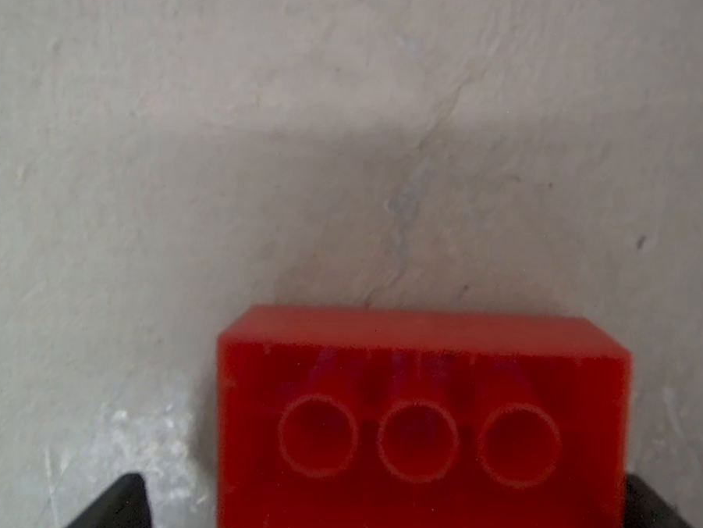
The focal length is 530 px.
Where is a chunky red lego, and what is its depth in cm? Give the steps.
Pixel: (411, 429)
Endpoints: (219, 419), (624, 440)
Apparent size = sqrt((624 - 219)^2 + (440 - 419)^2) = 406 px
Actual size ≈ 6.4 cm
Distance = focal length * actual size / apparent size = 530 * 6.4 / 406 = 8.4 cm
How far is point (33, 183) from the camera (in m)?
0.105
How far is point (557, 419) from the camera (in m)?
0.085
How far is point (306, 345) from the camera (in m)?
0.084
